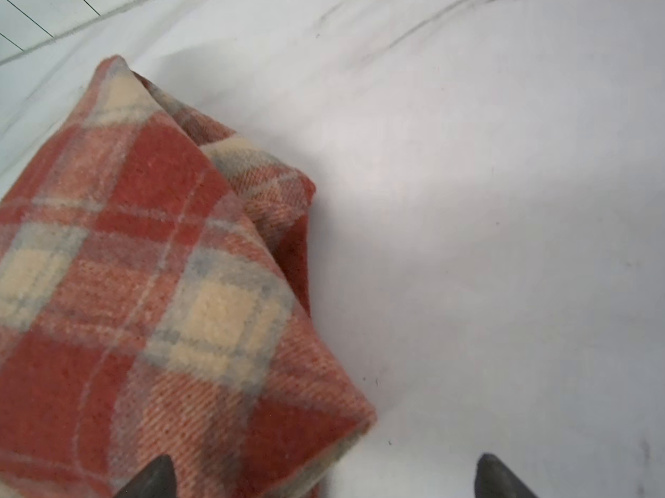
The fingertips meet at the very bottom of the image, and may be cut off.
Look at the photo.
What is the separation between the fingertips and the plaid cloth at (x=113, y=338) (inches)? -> Close to 3.7 in.
